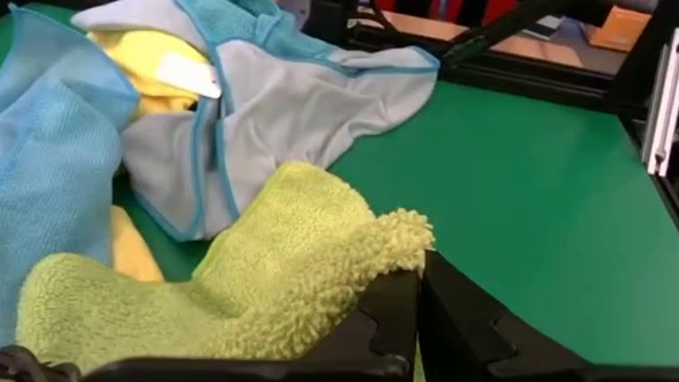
**Guess how far point (24, 41) is from the lens. [m] Roughly is fine.**
~0.36 metres

**Which of point (504, 168) and point (565, 311) is the camera farther from?**
Point (504, 168)

**distance from camera to point (112, 209) (m)? Roughly is fine.**
~0.30 metres

**which is nearer, point (532, 104) or point (191, 331)**
Point (191, 331)

**Now find how far point (565, 311) is from point (469, 347). [m] Roughly is fine.**
~0.28 metres

**Depth estimate for point (469, 347), please. [m] Roughly is fine.**
~0.06 metres

**Find the real distance, not the image one, between point (191, 331) and point (112, 209). [m] Roughly is fine.**
~0.12 metres

